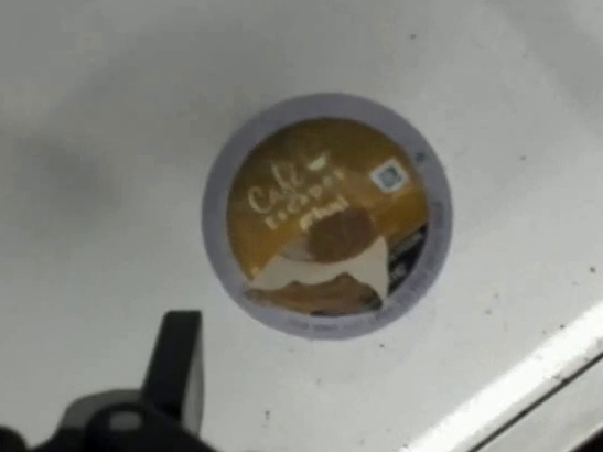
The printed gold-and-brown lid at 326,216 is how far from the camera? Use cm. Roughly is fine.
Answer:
16 cm.
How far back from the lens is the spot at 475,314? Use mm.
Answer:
217 mm.
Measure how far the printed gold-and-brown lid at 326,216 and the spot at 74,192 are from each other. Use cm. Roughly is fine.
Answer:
8 cm.
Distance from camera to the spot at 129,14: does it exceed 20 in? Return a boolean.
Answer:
False
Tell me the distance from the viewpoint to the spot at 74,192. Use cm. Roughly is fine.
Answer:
20 cm.
